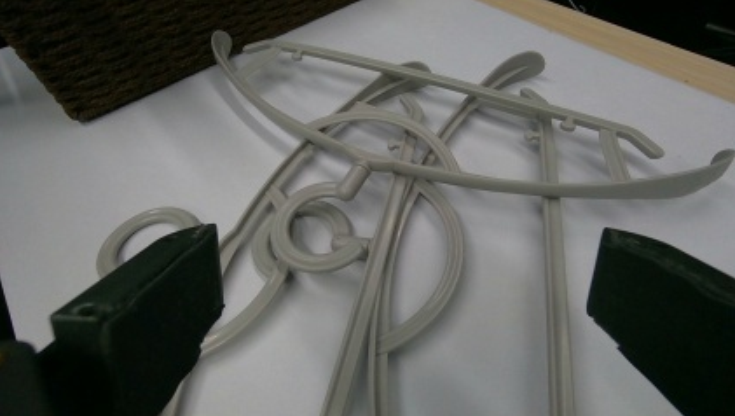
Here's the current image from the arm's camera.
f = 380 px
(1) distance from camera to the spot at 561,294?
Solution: From the lens, the spot at 561,294 is about 20.7 cm away.
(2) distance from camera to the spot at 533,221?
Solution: From the lens, the spot at 533,221 is about 25.0 cm away.
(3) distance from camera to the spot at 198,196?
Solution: From the lens, the spot at 198,196 is about 27.6 cm away.
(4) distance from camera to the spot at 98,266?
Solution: From the lens, the spot at 98,266 is about 24.1 cm away.
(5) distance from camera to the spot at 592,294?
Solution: From the lens, the spot at 592,294 is about 8.9 cm away.
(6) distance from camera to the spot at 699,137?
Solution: From the lens, the spot at 699,137 is about 28.9 cm away.
